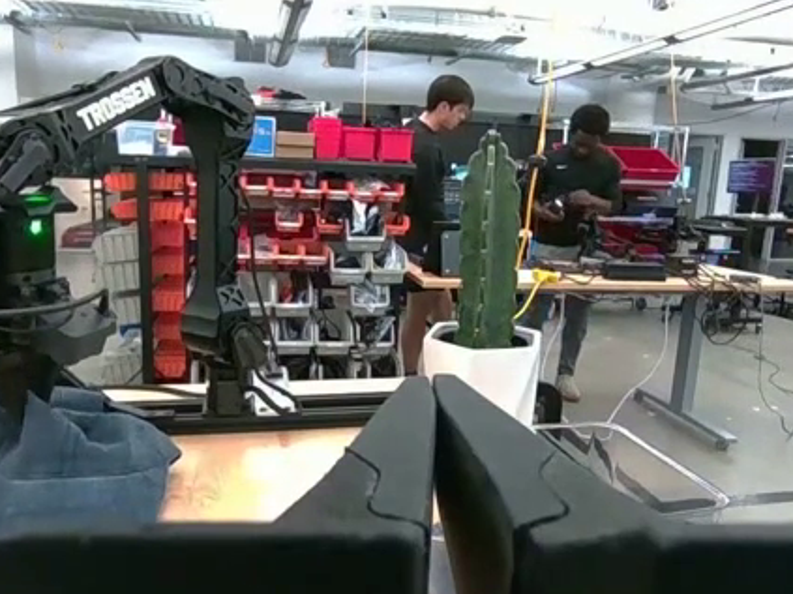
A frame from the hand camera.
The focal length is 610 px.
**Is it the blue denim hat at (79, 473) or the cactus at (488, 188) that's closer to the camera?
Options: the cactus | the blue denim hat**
the blue denim hat

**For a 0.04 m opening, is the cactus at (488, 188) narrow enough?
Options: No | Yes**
No

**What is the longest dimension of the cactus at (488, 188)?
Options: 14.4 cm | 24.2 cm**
24.2 cm

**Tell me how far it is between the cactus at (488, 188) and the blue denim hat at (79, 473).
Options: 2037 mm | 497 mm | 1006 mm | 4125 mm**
497 mm

